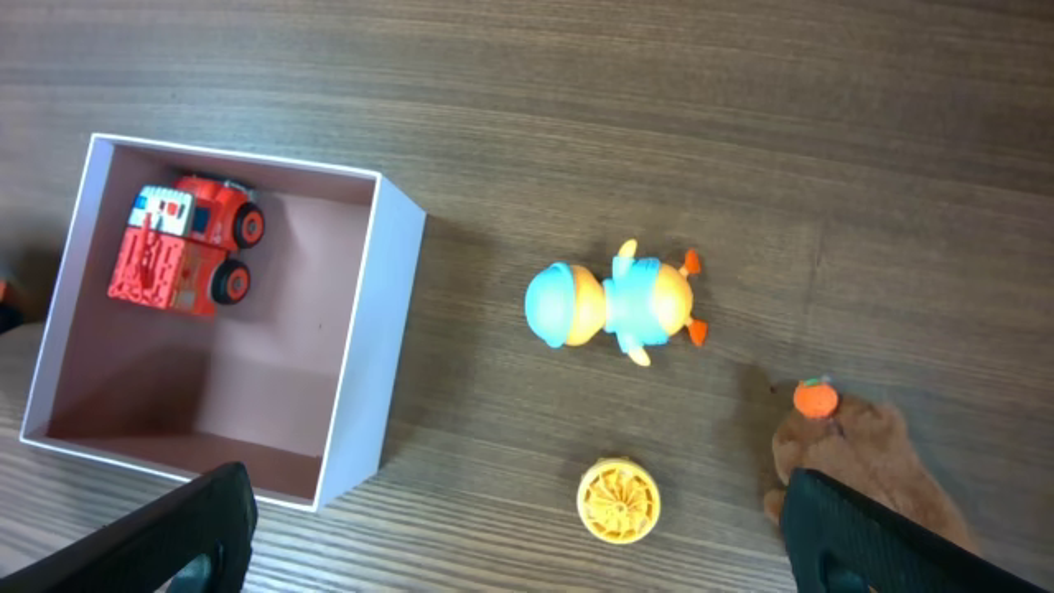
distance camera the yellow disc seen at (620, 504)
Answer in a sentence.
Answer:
The depth is 33.2 centimeters.
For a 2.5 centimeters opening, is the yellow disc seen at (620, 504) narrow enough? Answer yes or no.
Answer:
No.
